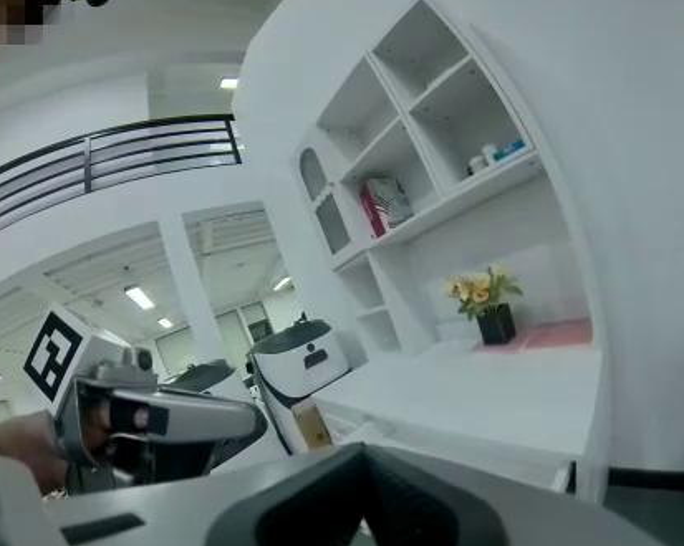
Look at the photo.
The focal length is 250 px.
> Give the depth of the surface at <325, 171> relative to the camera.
That's 115.2 cm.
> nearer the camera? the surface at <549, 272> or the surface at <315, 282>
The surface at <549, 272> is the nearer one.
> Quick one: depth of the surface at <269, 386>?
The camera is 145.5 cm from the surface at <269, 386>.
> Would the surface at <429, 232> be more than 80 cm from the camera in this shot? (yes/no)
yes
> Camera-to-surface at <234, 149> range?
That's 271.5 cm.
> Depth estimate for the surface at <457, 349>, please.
88.0 cm.
